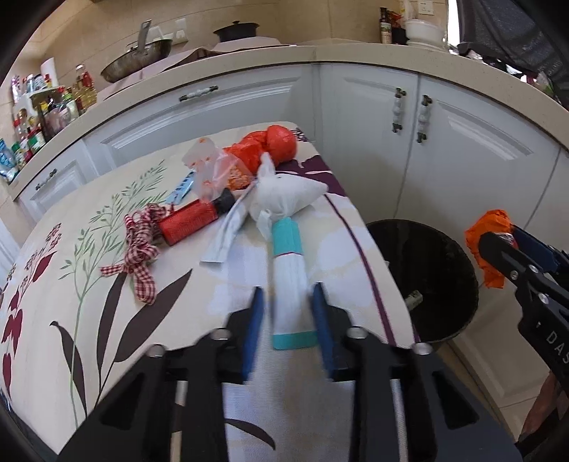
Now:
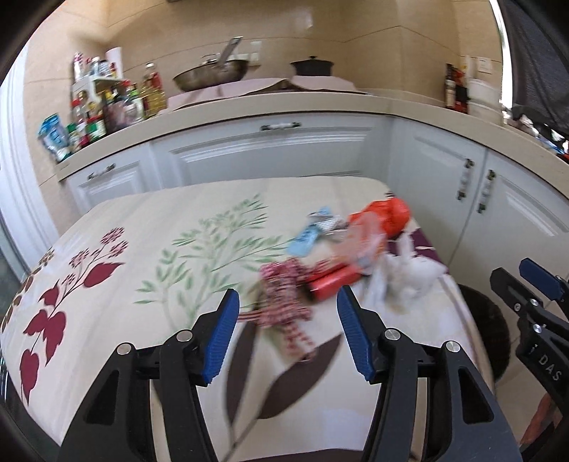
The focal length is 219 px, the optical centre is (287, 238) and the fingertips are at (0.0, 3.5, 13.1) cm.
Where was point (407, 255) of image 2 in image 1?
[263, 174]
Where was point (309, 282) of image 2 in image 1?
[160, 223]
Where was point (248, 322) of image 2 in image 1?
[119, 274]
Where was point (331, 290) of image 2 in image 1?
[185, 227]
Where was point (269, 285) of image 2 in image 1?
[129, 234]
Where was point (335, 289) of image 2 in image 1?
[193, 227]
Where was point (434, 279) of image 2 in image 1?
[308, 198]
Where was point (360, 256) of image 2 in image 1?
[210, 186]
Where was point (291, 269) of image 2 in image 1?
[146, 215]
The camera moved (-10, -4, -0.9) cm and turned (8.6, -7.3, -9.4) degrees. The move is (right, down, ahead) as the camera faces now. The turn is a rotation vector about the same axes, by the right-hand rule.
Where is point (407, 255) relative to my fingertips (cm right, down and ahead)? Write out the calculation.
Match in image 1: (263, 174)
Lens distortion: too large to triangulate
Depth by eye ≈ 17.7 cm
Right of the camera ≈ 10.9 cm
Down from the camera ≈ 1.5 cm
From the fingertips = (right, down, depth) − fingertips = (10.9, 1.5, 17.7) − (0.0, 3.5, 13.1) = (10.9, -2.0, 4.6) cm
Is that point where the fingertips would close? no
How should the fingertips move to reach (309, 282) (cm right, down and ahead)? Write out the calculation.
Match in image 1: (160, 223)
Lens distortion: too large to triangulate
Depth by eye ≈ 17.8 cm
Right of the camera = (x − centre x) × depth ÷ focal length = (309 − 287) × 17.8 ÷ 219 = 1.8 cm
Down from the camera = (y − centre y) × depth ÷ focal length = (282 − 238) × 17.8 ÷ 219 = 3.6 cm
From the fingertips = (right, down, depth) − fingertips = (1.8, 3.6, 17.8) − (0.0, 3.5, 13.1) = (1.8, 0.1, 4.7) cm
Is that point where the fingertips would close? no
